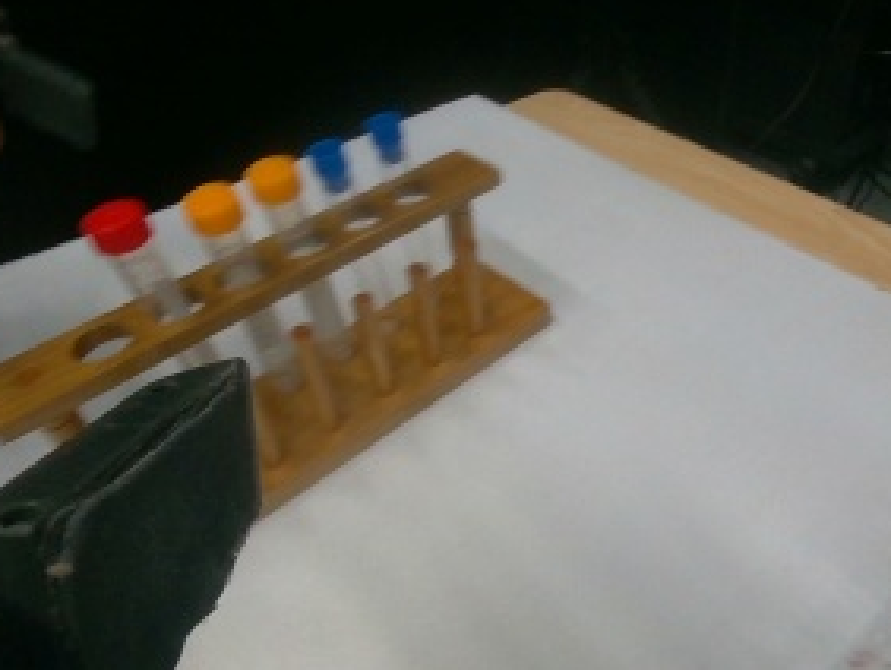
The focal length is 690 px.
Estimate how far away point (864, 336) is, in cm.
36.8
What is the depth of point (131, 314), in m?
0.274
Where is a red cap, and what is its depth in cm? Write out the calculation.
Pixel: (115, 225)
Opposite edges: (88, 234), (146, 219)
Span in pixels = √((146 - 88)² + (234 - 219)²) = 60 px
Actual span ≈ 2.0 cm
Distance = focal length × actual span / span in pixels = 690 × 2.0 / 60 = 23.0 cm
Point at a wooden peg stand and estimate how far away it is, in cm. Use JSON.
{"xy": [424, 339], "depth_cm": 33.7}
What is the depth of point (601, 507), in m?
0.297
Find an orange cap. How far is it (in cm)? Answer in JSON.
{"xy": [213, 207], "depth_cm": 25.8}
